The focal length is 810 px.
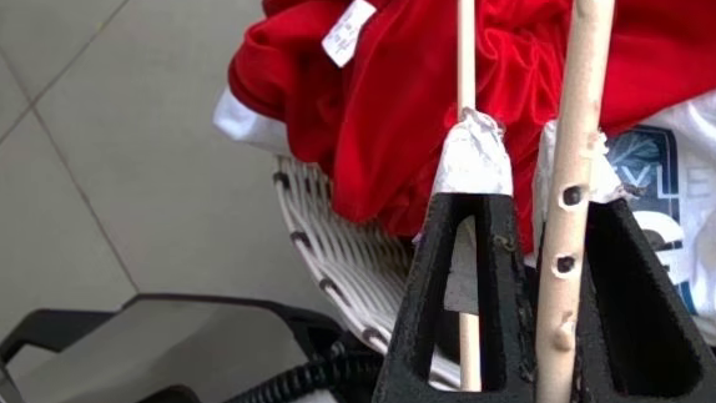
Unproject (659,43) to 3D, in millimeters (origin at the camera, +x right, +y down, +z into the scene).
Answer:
(144, -75, 370)

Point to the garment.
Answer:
(550, 10)

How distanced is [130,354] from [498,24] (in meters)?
0.41

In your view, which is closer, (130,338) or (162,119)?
(130,338)

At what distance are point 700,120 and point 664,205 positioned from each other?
0.05m

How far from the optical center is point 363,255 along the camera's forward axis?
516 millimetres

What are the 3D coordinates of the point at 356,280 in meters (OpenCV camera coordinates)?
(0.001, 0.047, 0.487)

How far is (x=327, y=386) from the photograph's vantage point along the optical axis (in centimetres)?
54.8

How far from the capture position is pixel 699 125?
361mm

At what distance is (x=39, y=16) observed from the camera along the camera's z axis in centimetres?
118.2

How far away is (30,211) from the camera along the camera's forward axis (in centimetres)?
112.4

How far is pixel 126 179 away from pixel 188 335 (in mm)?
465

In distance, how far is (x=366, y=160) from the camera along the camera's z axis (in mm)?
396

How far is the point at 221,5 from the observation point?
1.01 metres

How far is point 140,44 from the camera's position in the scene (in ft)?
3.52

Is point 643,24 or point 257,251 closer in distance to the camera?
point 643,24

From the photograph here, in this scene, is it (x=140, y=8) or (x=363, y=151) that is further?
(x=140, y=8)

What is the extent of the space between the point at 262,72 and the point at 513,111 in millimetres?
124
